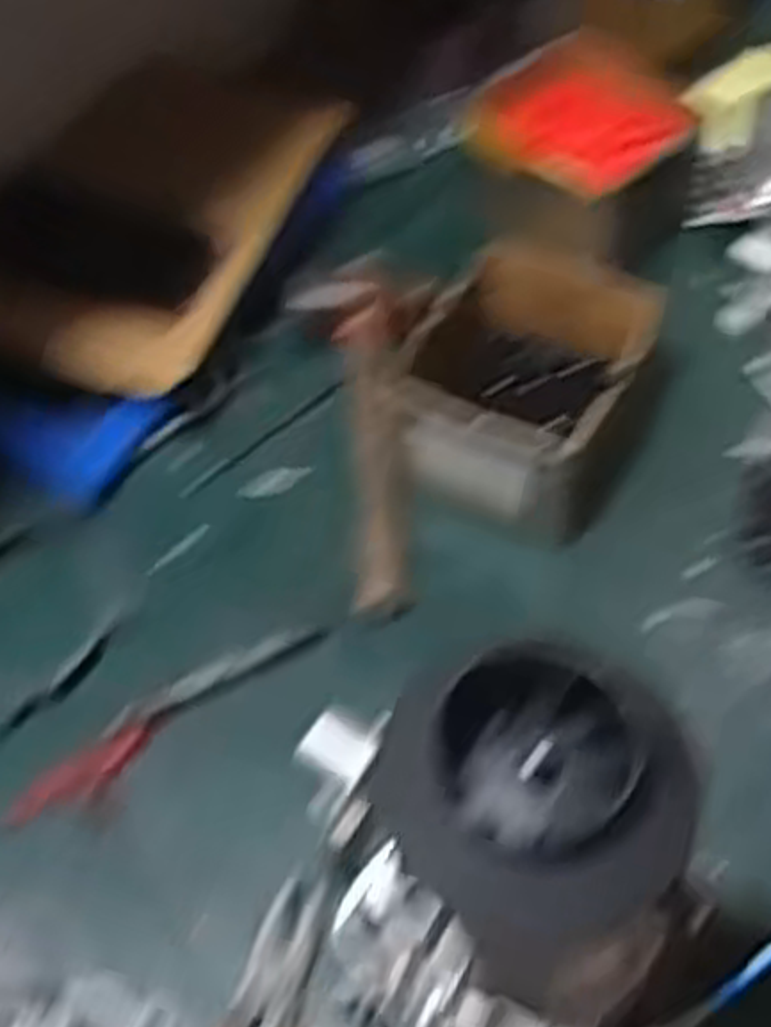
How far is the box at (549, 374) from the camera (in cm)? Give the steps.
Opposite edges: (590, 259), (475, 513)
Actual size ~ 18.5 cm
Apparent size = sqrt((590 - 475)**2 + (513 - 259)**2) = 279 px
Focal length ~ 1320 px
Distance = focal length * actual size / apparent size = 1320 * 18.5 / 279 = 87.5 cm
